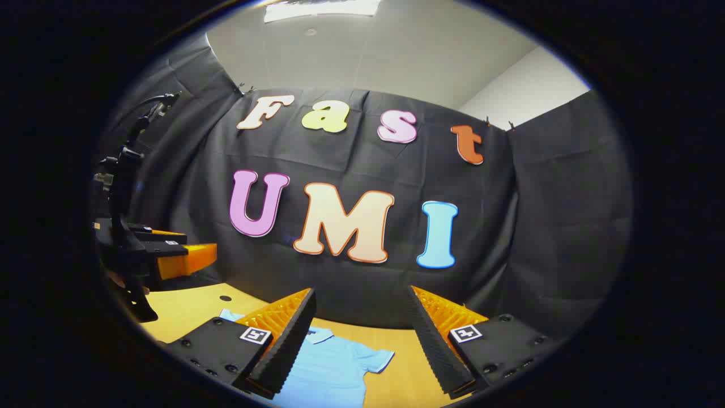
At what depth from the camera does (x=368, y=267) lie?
0.63 metres

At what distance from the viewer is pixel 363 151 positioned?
0.80 metres

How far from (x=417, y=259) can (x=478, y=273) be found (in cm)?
33.8

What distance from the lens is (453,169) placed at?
0.80 metres

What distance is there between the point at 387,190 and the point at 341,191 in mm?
188

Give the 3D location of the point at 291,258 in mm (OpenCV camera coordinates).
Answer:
(-271, 217, 629)

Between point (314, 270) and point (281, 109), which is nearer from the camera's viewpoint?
point (314, 270)

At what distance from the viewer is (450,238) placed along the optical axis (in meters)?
0.68

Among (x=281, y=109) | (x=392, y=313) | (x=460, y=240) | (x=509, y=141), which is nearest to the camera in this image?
(x=392, y=313)

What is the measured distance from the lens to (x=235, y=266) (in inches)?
23.75

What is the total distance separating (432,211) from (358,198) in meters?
0.31

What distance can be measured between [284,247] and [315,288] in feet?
0.69

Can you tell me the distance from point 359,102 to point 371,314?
47.25 inches

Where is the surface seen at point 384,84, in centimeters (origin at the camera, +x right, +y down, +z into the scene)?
(27.9, -180.5, 180.4)

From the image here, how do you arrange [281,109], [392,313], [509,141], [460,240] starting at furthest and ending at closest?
[509,141], [281,109], [460,240], [392,313]

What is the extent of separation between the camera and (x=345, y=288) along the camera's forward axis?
0.62 metres

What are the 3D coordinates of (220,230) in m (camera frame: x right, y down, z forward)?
(-0.622, 0.110, 0.601)

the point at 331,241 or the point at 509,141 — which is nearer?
the point at 331,241

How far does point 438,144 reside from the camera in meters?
0.85

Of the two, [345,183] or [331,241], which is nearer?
[331,241]

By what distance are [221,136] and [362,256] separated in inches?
33.68

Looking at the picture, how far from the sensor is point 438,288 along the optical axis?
0.62m

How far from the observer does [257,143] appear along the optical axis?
681mm
